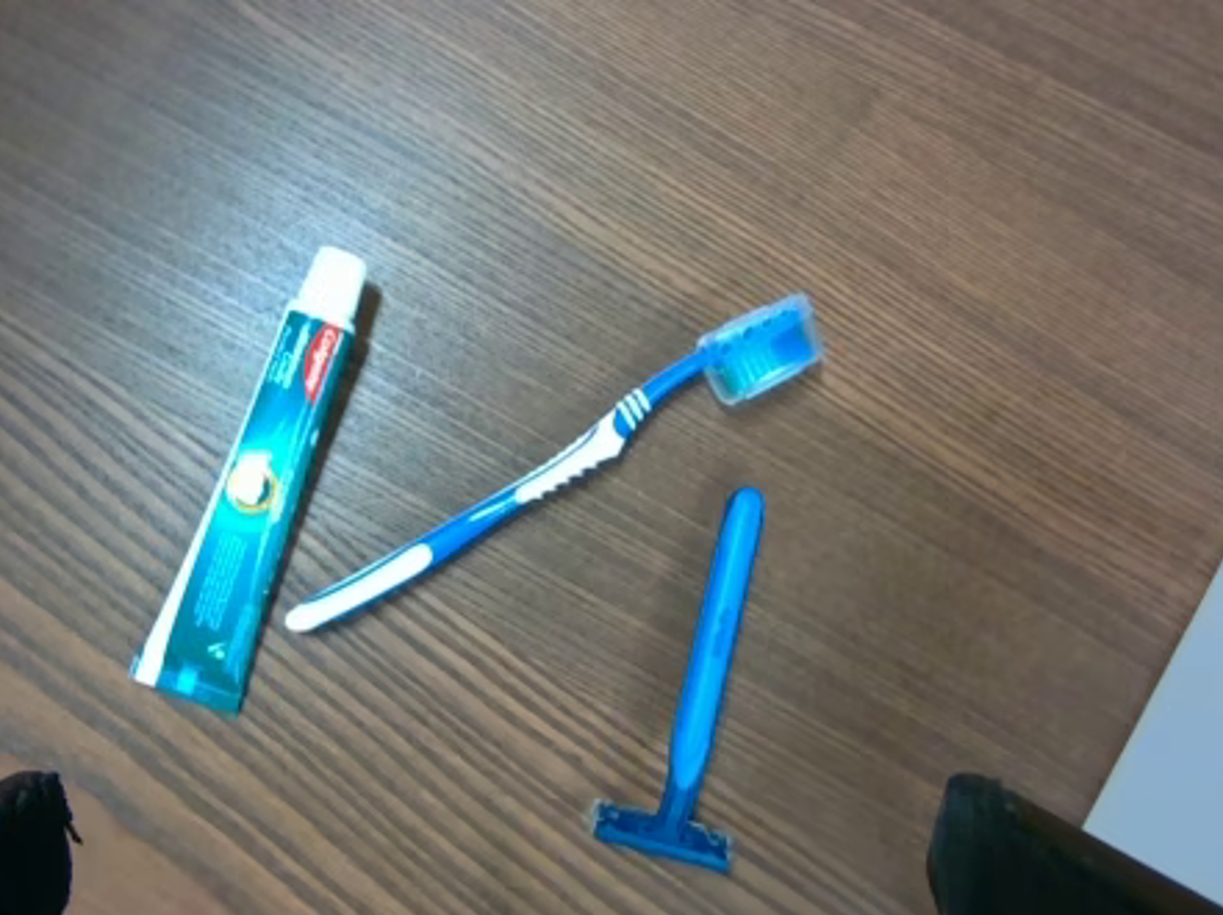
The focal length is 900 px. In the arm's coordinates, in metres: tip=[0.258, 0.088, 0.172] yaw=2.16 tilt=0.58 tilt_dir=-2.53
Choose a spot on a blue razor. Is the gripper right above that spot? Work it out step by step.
Blue razor: at (661, 833)
Where the gripper would land: (509, 683)
Error right in the picture ≈ 0.045 m
Error up in the picture ≈ -0.042 m
Picture right, in the arm's axes = (cos(yaw), sin(yaw)) = (cos(2.16), sin(2.16)) = (-0.556, 0.831)
Picture up, in the arm's axes = (-sin(yaw), cos(yaw)) = (-0.831, -0.556)
Move = error right × picture right + error up × picture up = 0.045 × (-0.556, 0.831) + (-0.042) × (-0.831, -0.556) = (0.010, 0.061) m
Goal = tip + move = (0.258, 0.088) + (0.010, 0.061) = (0.268, 0.149) m
Length of the move = √(0.010² + 0.061²) = 0.062 m
Lined up (within 0.02 m)? 0.062 ≥ 0.02, so no
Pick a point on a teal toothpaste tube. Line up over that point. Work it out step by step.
Teal toothpaste tube: at (192, 661)
Where the gripper would land: (509, 683)
Error right in the picture ≈ -0.096 m
Error up in the picture ≈ 0.005 m
Picture right, in the arm's axes = (cos(yaw), sin(yaw)) = (cos(2.16), sin(2.16)) = (-0.556, 0.831)
Picture up, in the arm's axes = (-sin(yaw), cos(yaw)) = (-0.831, -0.556)
Move = error right × picture right + error up × picture up = -0.096 × (-0.556, 0.831) + 0.005 × (-0.831, -0.556) = (0.049, -0.083) m
Goal = tip + move = (0.258, 0.088) + (0.049, -0.083) = (0.307, 0.005) m
Length of the move = √(0.049² + (-0.083)²) = 0.096 m
Lined up to begin with (within 0.02 m)? 0.096 ≥ 0.02, so no
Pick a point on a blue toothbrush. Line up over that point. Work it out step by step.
Blue toothbrush: at (761, 347)
Where the gripper would land: (509, 683)
Error right in the picture ≈ 0.078 m
Error up in the picture ≈ 0.103 m
Picture right, in the arm's axes = (cos(yaw), sin(yaw)) = (cos(2.16), sin(2.16)) = (-0.556, 0.831)
Picture up, in the arm's axes = (-sin(yaw), cos(yaw)) = (-0.831, -0.556)
Move = error right × picture right + error up × picture up = 0.078 × (-0.556, 0.831) + 0.103 × (-0.831, -0.556) = (-0.129, 0.008) m
Goal = tip + move = (0.258, 0.088) + (-0.129, 0.008) = (0.129, 0.096) m
Length of the move = √((-0.129)² + 0.008²) = 0.129 m
Lined up to begin with (within 0.02 m)? 0.129 ≥ 0.02, so no
